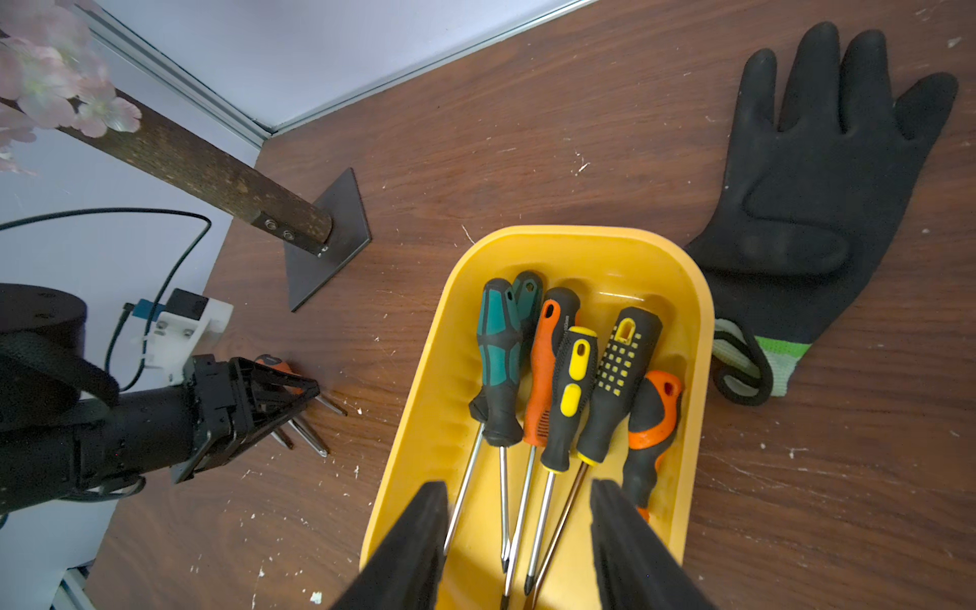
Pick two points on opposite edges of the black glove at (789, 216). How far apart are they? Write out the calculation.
Real size ≈ 23.1 cm
Endpoints: (714, 384), (874, 30)
Size in pixels = √((874 - 714)² + (384 - 30)²) = 388 px
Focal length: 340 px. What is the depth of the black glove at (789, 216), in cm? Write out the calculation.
Distance = focal length × real size / size in pixels = 340 × 23.1 / 388 = 20.2 cm
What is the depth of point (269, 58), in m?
0.53
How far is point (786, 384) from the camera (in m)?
0.18
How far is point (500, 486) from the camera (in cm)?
23.4
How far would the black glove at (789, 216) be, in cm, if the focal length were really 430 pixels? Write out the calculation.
Distance = focal length × real size / size in pixels = 430 × 23.1 / 388 = 25.6 cm
